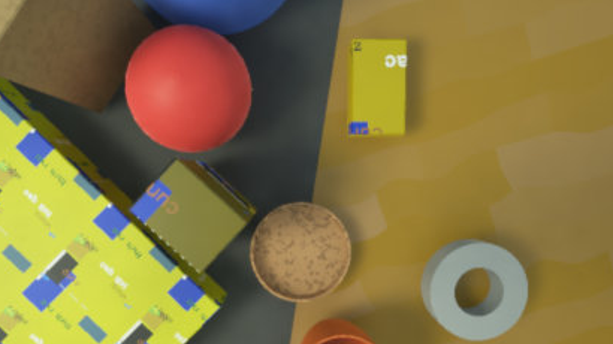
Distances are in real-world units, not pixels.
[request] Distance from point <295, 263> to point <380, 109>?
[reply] 4.4 inches
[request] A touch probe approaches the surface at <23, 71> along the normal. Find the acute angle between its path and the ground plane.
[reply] 0 degrees
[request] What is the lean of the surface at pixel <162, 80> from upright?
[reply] 78 degrees
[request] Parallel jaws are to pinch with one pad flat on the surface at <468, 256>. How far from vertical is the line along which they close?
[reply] 0 degrees
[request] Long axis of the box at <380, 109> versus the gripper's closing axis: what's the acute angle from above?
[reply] 88 degrees
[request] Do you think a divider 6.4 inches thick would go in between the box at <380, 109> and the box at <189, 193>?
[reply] no
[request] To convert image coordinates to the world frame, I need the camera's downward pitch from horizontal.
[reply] 87 degrees
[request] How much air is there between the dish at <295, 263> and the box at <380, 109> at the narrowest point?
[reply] 1.9 inches
